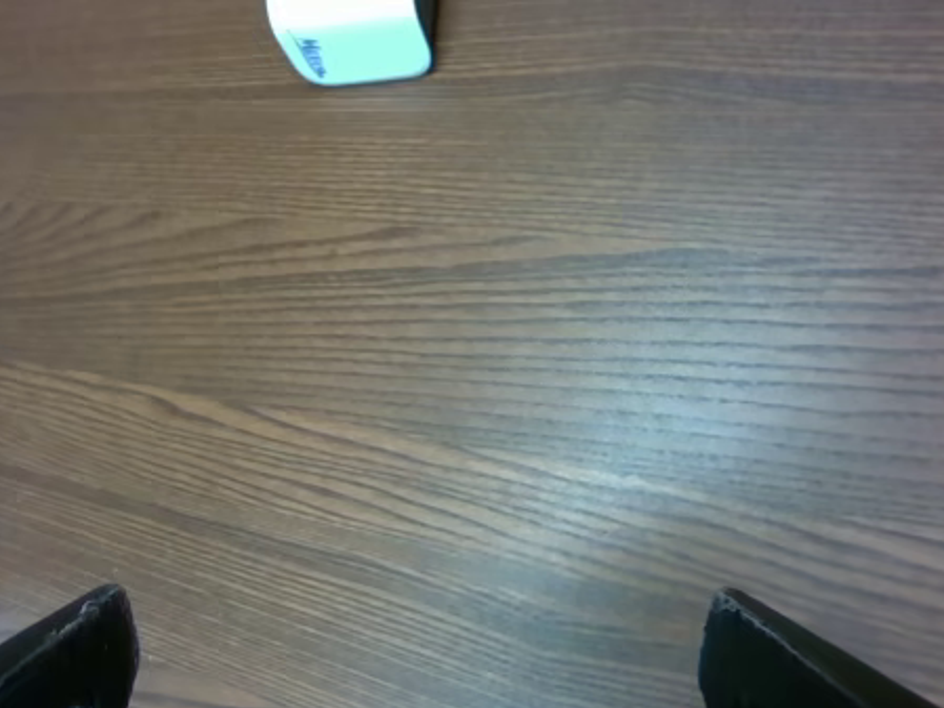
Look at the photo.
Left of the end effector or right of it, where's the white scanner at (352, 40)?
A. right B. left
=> B.
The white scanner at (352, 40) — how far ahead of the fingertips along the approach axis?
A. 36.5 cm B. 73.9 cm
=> A.
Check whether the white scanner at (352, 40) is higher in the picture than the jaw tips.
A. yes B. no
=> A.
